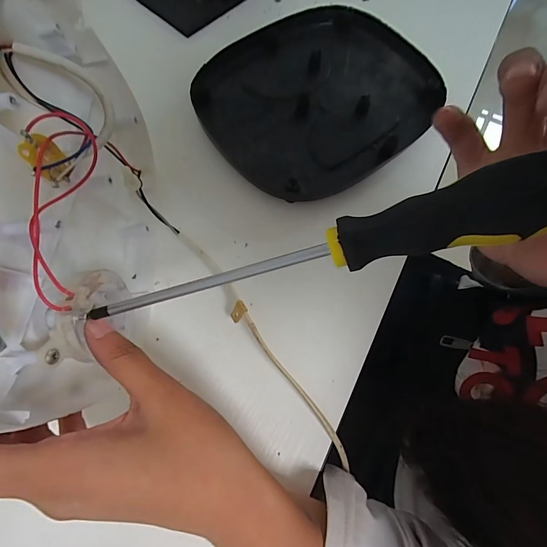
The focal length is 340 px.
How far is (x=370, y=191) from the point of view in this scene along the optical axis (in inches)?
11.69

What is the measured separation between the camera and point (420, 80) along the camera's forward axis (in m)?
0.33

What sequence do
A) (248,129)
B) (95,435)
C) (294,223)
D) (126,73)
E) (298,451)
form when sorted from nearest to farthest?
(95,435), (298,451), (294,223), (248,129), (126,73)

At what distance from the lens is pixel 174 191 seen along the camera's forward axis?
0.30 m

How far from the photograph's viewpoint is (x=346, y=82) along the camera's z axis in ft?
1.10

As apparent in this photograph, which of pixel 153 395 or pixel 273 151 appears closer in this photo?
pixel 153 395

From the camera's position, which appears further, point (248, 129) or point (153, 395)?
point (248, 129)

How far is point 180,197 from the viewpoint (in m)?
0.30

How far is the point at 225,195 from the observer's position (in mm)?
292

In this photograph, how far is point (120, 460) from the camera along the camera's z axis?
0.461 ft

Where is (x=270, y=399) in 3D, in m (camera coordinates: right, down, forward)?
(-0.002, 0.088, 0.240)

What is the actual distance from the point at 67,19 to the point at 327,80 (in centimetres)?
22.7

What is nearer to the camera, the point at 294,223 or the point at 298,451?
the point at 298,451

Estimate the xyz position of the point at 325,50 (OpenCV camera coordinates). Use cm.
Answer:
(5.5, -23.4, 34.8)

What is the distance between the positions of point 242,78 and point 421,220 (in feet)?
0.89

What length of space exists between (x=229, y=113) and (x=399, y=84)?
17.5 centimetres

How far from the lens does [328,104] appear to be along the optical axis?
323mm

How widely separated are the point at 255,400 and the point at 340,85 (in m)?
0.30

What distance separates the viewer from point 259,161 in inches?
11.91

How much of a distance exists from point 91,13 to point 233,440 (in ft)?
1.53

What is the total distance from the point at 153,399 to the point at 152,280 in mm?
127

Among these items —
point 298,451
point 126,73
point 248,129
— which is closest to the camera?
point 298,451

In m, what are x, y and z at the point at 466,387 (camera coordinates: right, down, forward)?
(0.156, 0.092, 0.275)
